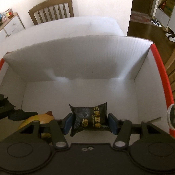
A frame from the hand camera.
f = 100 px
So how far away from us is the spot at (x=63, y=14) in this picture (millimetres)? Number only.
854
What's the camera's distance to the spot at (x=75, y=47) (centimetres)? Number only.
14.0
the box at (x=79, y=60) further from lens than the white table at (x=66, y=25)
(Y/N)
N
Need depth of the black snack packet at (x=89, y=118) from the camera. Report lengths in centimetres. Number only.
13.3
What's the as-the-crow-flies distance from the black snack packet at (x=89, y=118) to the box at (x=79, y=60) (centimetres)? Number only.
9.5
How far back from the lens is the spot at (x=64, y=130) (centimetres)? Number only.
9.2
